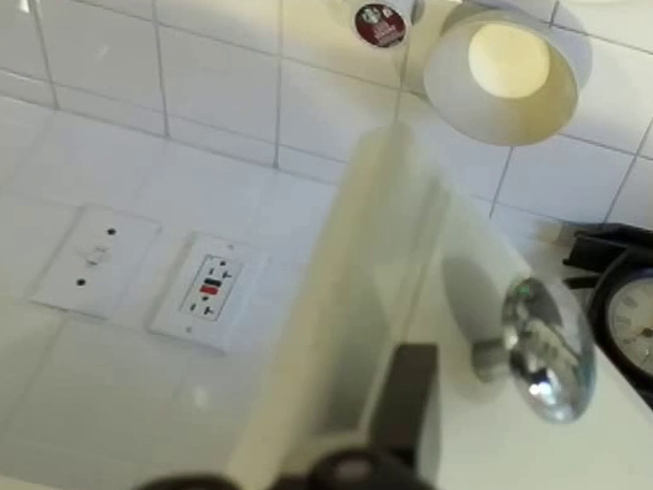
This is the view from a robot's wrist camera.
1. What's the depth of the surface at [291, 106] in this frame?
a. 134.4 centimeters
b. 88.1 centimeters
b
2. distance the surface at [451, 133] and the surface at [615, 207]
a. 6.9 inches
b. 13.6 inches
a
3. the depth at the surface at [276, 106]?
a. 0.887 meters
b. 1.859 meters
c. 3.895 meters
a
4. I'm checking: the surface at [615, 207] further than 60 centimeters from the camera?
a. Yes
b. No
a
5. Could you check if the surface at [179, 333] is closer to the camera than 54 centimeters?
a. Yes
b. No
b
